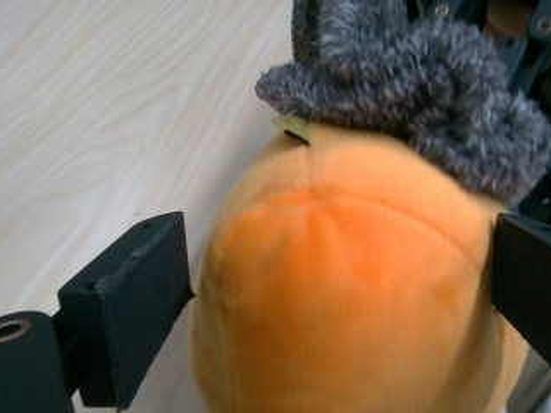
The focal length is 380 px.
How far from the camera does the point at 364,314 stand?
70mm

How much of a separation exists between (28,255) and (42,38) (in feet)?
0.63

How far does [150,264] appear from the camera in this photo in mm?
78

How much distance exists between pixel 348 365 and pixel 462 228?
1.52 inches

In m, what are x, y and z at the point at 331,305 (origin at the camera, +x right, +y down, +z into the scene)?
(0.011, 0.019, 0.070)

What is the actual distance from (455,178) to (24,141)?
0.24 metres

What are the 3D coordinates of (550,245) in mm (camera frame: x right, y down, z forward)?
(54, 8, 69)

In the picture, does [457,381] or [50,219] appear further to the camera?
[50,219]

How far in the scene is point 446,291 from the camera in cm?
7.4

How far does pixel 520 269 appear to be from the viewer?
0.252 feet

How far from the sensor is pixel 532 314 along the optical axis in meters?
0.07

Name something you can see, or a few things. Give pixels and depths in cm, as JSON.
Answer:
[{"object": "orange plush", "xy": [345, 284], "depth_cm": 7.1}, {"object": "grey cloth", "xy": [420, 85], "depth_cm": 9.8}]

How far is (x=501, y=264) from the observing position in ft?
0.27

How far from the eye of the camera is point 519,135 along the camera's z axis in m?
0.10

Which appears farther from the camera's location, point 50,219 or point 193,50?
point 193,50

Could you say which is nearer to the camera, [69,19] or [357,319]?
[357,319]

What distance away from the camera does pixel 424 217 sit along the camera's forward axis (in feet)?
0.25

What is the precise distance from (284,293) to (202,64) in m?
0.27
